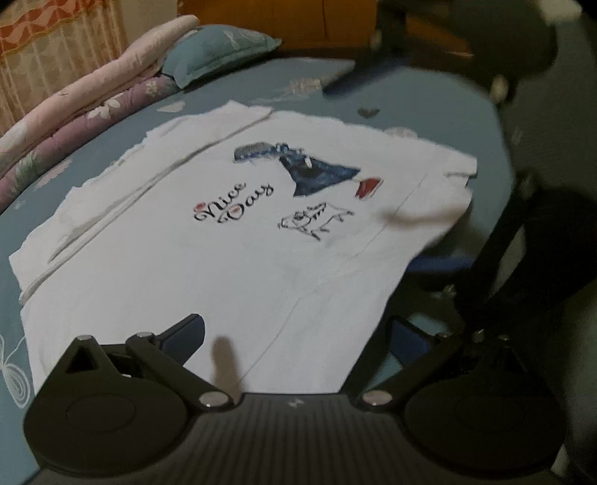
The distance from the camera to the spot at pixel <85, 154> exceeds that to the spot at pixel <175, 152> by 0.183 m.
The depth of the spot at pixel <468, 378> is 0.062 m.
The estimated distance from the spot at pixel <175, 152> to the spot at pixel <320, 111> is 0.238 m.
